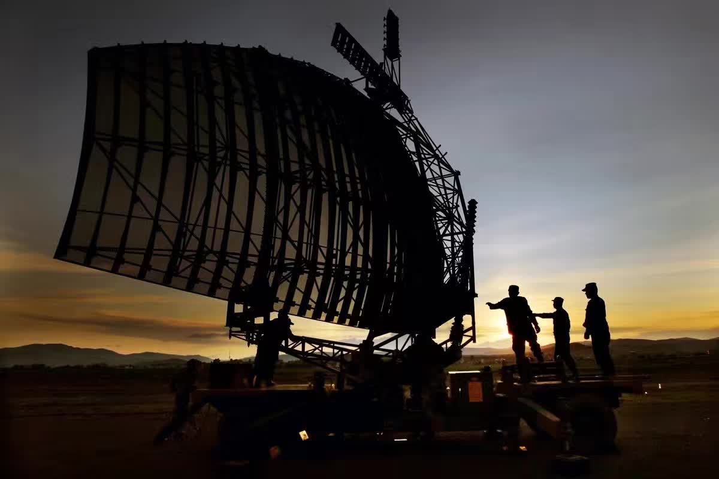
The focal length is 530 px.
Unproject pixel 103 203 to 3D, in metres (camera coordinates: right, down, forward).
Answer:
(-5.81, -0.82, 12.07)

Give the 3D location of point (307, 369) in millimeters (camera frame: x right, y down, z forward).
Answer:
(-7678, 19306, 78625)

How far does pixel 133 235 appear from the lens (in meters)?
12.7

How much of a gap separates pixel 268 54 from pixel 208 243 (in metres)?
5.64

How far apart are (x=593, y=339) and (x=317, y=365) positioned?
675 cm

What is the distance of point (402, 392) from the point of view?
39.6 feet

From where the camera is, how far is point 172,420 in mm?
11953

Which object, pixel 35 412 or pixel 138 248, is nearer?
pixel 138 248

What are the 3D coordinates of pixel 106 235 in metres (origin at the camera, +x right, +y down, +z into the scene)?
(-5.81, -0.09, 12.17)

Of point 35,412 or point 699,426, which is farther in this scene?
point 35,412

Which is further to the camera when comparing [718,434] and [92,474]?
[718,434]

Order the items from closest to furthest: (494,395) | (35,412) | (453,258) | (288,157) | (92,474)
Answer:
(92,474)
(494,395)
(288,157)
(453,258)
(35,412)

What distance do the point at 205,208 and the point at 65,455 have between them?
6509 mm

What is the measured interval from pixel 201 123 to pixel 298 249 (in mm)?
4149

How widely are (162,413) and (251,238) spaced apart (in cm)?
1181

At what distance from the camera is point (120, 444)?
44.9 ft

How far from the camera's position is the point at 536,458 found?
1080 cm

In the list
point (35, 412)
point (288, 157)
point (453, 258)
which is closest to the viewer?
point (288, 157)

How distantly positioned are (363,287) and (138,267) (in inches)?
261

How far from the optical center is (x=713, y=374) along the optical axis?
45.9 meters

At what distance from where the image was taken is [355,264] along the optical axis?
16.0m

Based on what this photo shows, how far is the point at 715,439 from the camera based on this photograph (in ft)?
42.7

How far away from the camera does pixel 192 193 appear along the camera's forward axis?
13297 mm
